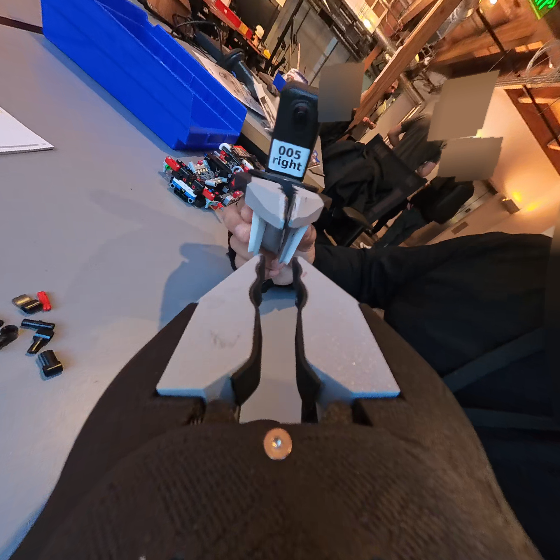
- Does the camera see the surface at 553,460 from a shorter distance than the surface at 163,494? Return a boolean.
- false
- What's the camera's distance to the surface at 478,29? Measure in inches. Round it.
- Depth: 170 inches.
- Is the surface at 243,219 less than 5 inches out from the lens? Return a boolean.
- false
